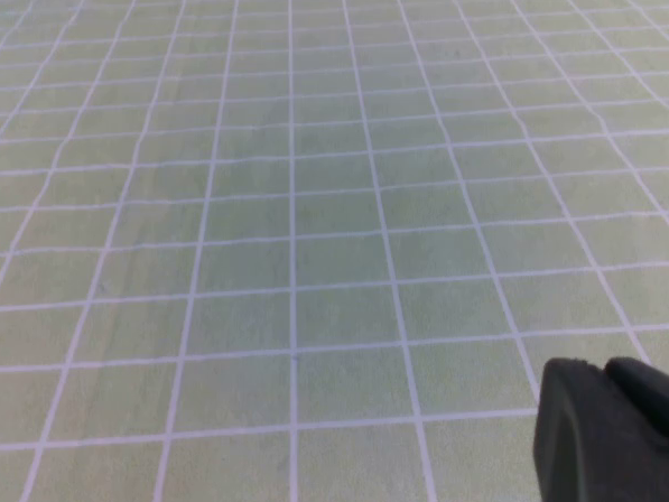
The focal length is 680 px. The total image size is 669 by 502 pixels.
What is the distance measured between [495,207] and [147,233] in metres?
0.18

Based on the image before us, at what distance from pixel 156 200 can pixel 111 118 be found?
0.11 meters

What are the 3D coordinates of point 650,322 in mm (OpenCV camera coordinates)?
(136, 31, 294)

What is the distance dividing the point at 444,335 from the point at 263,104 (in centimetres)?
24.2

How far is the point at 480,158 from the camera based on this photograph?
40.3 centimetres

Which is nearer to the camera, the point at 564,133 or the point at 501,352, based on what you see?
the point at 501,352

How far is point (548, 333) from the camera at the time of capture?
0.29 m

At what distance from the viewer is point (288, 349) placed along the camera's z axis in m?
0.29

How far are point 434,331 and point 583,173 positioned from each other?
154 mm

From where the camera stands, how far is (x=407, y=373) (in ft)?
0.91

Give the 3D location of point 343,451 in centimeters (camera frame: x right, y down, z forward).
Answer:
(0.3, 7.4, 24.9)

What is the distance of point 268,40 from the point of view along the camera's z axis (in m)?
0.55

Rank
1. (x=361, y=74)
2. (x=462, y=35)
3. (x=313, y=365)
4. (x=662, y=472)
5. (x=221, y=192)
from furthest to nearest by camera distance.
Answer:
(x=462, y=35)
(x=361, y=74)
(x=221, y=192)
(x=313, y=365)
(x=662, y=472)

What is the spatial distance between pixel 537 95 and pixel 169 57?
0.909ft

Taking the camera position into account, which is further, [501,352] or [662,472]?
[501,352]

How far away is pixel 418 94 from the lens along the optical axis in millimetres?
469

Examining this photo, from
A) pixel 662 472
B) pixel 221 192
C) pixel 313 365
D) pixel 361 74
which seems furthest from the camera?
pixel 361 74

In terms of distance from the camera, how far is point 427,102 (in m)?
0.46

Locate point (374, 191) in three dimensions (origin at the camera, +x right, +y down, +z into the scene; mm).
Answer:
(23, -34, 382)

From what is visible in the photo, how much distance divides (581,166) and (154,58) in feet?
1.08

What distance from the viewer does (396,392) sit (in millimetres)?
270

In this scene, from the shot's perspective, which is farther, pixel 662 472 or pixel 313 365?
pixel 313 365

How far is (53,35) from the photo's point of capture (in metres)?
0.58
